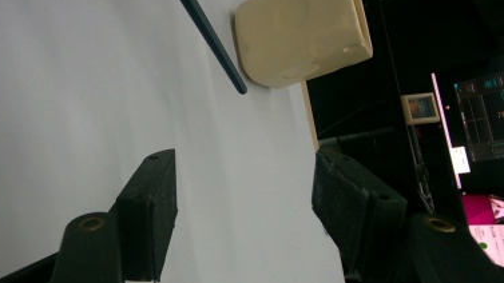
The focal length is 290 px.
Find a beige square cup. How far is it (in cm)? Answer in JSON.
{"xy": [301, 34], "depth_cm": 24.7}
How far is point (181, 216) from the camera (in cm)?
18.6
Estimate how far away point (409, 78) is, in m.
1.845
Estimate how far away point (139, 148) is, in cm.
17.0
